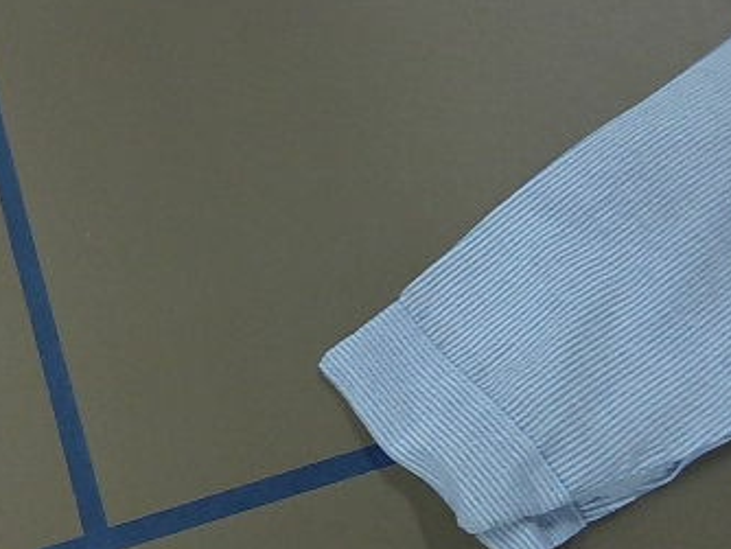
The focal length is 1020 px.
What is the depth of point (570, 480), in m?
0.387
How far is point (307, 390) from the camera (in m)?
0.415
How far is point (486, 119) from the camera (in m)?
0.447
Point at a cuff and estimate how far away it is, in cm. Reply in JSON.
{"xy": [432, 421], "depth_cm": 39.8}
